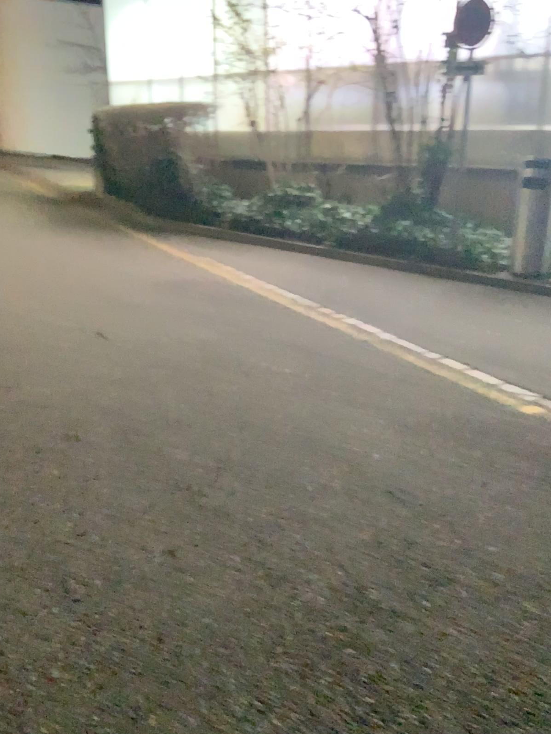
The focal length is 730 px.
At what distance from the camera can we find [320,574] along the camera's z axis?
2.49 metres

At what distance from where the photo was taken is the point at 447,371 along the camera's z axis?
4.62m

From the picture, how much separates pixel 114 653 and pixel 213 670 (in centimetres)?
30

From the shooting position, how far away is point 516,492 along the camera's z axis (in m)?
3.14

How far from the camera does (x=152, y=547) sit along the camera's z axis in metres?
2.61

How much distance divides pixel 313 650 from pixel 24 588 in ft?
3.13

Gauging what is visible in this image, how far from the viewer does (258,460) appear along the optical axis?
3.30 metres

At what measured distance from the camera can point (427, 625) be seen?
2.25 meters

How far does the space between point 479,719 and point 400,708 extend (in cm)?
20

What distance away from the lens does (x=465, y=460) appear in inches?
135

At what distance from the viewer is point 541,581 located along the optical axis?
8.22 ft

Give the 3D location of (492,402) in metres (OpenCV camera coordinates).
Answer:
(1.23, 0.20, 4.16)

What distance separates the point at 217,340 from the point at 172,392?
0.95m

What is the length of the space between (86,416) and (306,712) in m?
2.18

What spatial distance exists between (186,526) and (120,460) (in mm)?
637

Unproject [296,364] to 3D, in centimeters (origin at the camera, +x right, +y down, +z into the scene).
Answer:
(13, -1, 458)

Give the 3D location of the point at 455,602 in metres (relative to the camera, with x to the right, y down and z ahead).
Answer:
(0.58, 0.77, 2.37)

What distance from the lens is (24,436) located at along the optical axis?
344 cm
